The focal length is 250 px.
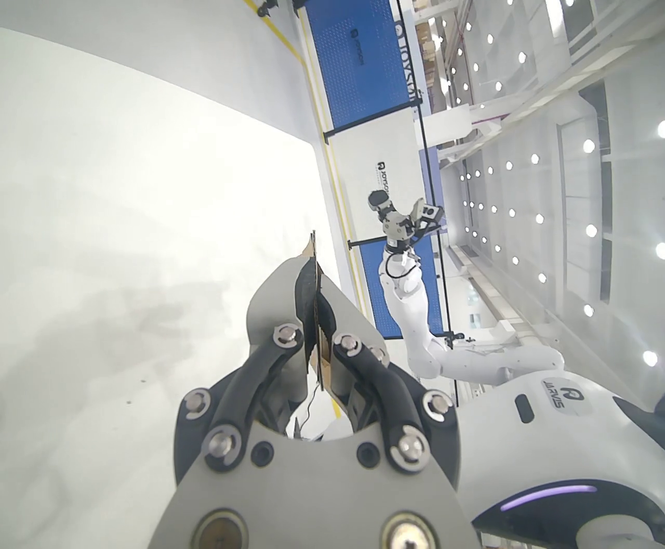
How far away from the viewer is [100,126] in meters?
0.234

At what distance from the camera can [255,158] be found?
0.510m

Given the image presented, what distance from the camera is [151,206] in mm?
286

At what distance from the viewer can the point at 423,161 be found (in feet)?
9.675

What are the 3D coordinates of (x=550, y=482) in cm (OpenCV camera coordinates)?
(33.8, 29.4, 32.1)

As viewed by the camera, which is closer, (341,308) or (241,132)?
(341,308)

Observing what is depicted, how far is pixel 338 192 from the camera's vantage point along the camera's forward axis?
336.6 cm

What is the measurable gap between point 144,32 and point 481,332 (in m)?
6.860

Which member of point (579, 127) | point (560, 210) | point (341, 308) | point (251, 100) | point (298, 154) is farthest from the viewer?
point (560, 210)

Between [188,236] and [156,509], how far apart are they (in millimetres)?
314

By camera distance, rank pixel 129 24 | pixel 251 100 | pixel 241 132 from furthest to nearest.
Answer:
pixel 251 100
pixel 129 24
pixel 241 132

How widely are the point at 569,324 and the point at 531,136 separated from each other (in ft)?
12.215

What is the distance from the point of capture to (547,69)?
3.453m

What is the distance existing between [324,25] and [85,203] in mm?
3895

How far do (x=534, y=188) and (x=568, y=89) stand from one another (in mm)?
1860

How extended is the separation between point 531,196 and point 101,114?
6.846 meters

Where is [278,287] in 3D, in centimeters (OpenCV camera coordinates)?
(-1.8, 0.4, 11.3)

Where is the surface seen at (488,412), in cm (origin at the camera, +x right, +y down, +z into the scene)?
(33.3, 26.0, 46.7)

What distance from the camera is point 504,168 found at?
18.744ft

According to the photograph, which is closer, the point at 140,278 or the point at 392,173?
the point at 140,278

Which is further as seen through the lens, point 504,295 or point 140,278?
point 504,295

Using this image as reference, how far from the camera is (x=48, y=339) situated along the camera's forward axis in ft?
0.600

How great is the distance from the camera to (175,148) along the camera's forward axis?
1.063ft
